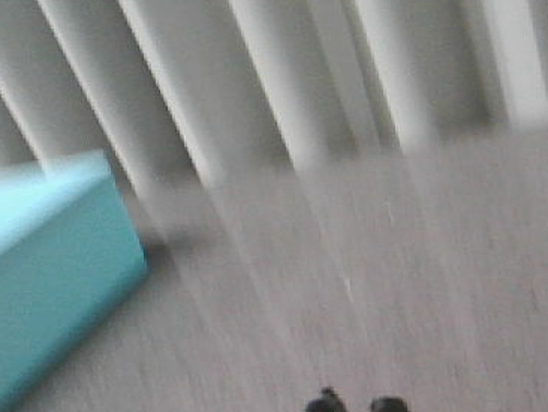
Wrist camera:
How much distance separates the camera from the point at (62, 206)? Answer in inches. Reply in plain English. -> 22.7 inches from the camera.
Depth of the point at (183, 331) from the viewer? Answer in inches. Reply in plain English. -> I'd estimate 20.7 inches.
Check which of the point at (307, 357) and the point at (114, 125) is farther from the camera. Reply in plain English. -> The point at (114, 125).
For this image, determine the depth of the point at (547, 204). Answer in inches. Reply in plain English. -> It's roughly 19.7 inches from the lens.
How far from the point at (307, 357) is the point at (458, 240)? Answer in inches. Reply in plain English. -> It comes to 5.6 inches.
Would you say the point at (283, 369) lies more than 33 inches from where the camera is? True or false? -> False.
